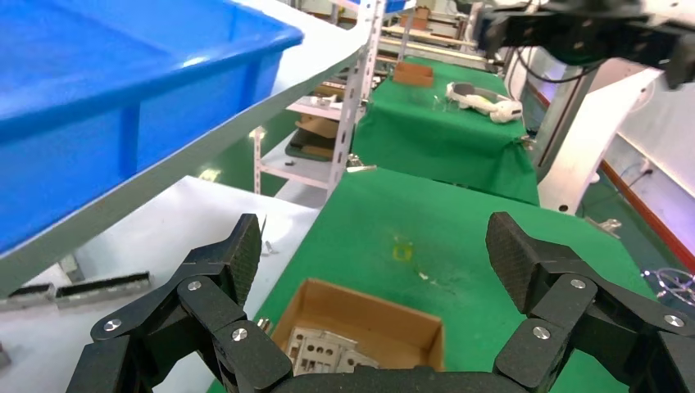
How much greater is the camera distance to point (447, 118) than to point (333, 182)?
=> 18.4 inches
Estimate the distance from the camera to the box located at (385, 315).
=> 17.6 inches
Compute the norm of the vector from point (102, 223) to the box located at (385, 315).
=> 13.5 inches
